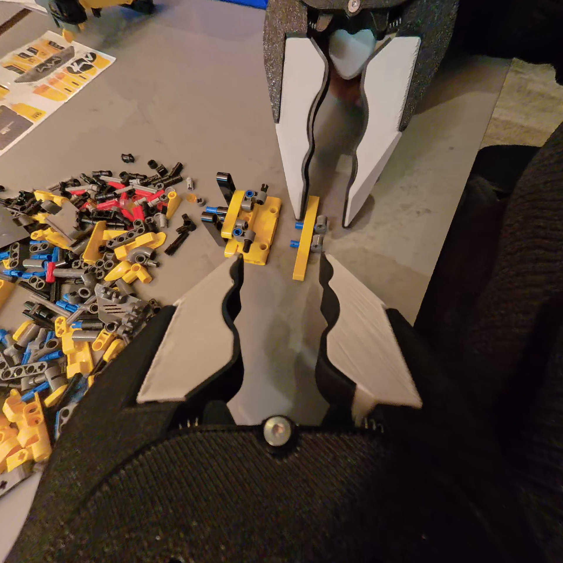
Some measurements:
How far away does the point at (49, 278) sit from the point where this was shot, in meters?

0.178 m, roughly.

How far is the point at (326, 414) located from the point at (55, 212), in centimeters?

~25.4 cm

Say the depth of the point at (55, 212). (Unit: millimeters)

It's 193 mm away.

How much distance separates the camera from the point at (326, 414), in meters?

About 0.058 m from the camera.

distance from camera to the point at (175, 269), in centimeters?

Estimated at 18.3 cm.

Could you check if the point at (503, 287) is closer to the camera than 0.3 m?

Yep.

